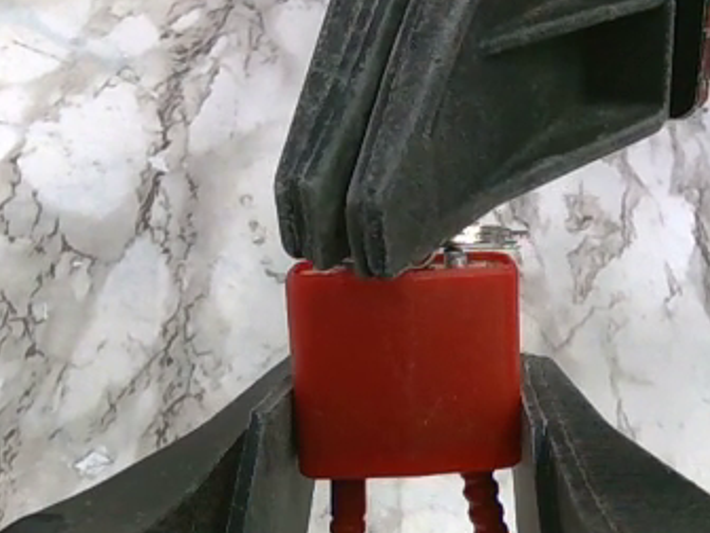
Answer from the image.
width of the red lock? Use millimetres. 32 mm
